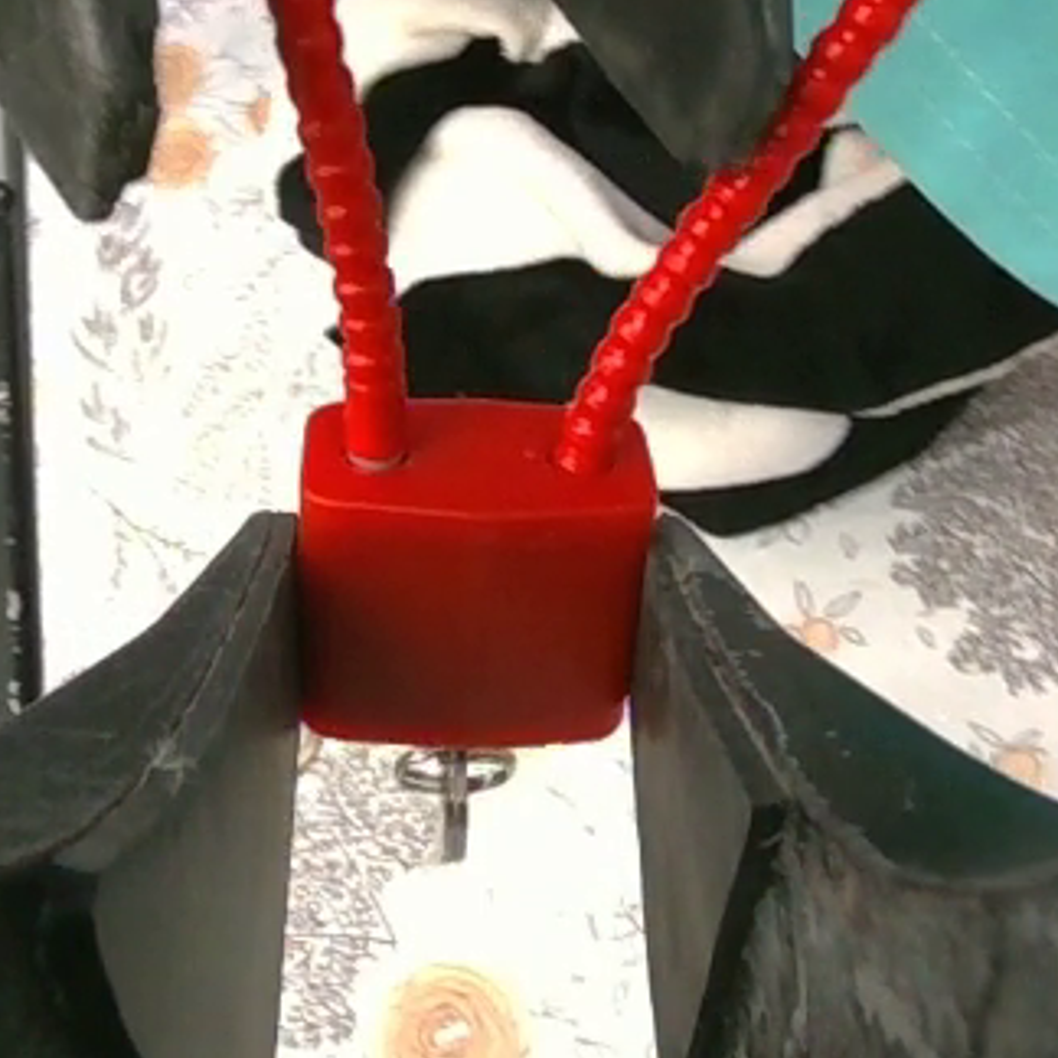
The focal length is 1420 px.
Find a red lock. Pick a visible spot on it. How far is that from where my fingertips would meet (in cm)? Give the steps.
Where the fingertips would meet: at (472, 549), depth: about 14.9 cm
Red lock: at (471, 553), depth: about 12.9 cm
Forward = object depth - fingertip depth = 12.9 - 14.9 = -2.0 cm
Right of the fingertips: about 0.0 cm
Down from the fingertips: about -0.2 cm
Distance = sqrt(forward^2 + right^2 + down^2) = sqrt((-2.0)^2 + 0.0^2 + (-0.2)^2) = 2.0 cm
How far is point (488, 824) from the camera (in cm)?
38.6
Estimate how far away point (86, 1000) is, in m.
0.060
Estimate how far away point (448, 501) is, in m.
0.129
